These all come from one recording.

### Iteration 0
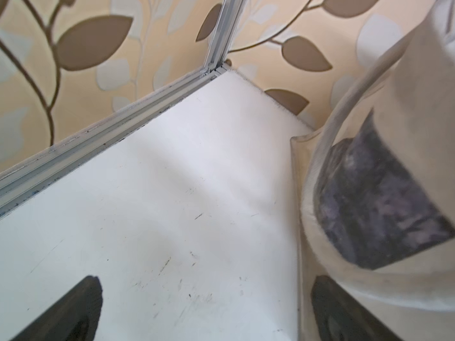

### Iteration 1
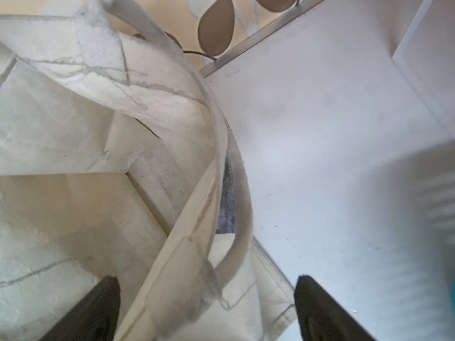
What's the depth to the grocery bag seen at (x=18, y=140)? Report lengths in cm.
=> 17.1 centimetres
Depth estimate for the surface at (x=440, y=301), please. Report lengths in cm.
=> 24.2 centimetres
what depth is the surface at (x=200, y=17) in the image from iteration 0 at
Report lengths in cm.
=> 40.8 centimetres
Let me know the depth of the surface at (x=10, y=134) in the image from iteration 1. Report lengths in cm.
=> 16.2 centimetres
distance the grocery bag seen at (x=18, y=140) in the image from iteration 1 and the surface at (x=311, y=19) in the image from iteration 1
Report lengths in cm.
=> 40.9 centimetres
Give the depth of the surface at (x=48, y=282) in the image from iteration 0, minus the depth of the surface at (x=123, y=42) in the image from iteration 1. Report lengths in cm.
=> 5.9 centimetres
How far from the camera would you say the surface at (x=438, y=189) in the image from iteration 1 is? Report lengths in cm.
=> 25.9 centimetres
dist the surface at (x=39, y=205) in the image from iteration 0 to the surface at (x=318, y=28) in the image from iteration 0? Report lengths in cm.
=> 52.0 centimetres
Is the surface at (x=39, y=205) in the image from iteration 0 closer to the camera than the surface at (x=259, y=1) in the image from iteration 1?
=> Yep
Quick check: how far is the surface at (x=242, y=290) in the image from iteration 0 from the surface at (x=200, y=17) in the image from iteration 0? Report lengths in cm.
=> 44.1 centimetres
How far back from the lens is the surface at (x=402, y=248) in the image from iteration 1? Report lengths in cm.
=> 25.9 centimetres
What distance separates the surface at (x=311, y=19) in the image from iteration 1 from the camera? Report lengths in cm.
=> 34.5 centimetres
